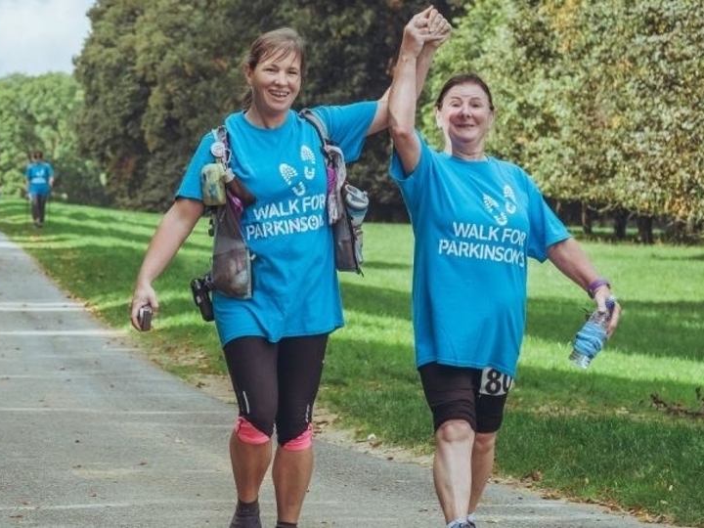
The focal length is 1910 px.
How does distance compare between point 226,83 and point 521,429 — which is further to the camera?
point 226,83

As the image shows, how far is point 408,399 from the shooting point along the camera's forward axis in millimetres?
13349

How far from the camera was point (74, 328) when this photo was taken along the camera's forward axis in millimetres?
19726

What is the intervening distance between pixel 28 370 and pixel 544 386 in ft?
14.3

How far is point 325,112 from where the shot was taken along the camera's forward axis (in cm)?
684

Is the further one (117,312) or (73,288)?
(73,288)

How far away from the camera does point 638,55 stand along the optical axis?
33931mm

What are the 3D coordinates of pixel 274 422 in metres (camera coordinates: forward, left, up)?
(6.74, 0.27, -0.56)

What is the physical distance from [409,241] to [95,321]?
137ft

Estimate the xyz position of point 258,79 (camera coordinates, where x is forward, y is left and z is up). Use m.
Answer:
(6.55, 0.32, 0.63)

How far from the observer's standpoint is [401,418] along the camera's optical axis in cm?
1201

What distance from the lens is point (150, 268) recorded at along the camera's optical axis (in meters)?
6.56

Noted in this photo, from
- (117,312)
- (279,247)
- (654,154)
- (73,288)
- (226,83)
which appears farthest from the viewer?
(226,83)

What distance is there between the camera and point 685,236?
6935 cm

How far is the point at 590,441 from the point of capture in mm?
10763

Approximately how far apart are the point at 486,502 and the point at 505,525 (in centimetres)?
83

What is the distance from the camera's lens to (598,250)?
60473mm

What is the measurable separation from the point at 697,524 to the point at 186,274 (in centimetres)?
2042

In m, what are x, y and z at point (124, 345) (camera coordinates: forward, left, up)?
(18.08, 2.15, -0.77)

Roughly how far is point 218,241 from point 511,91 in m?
58.6

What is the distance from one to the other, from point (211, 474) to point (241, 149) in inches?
131

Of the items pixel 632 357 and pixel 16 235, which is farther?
pixel 16 235

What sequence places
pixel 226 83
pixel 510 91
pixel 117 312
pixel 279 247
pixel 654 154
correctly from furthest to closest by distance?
1. pixel 226 83
2. pixel 510 91
3. pixel 654 154
4. pixel 117 312
5. pixel 279 247
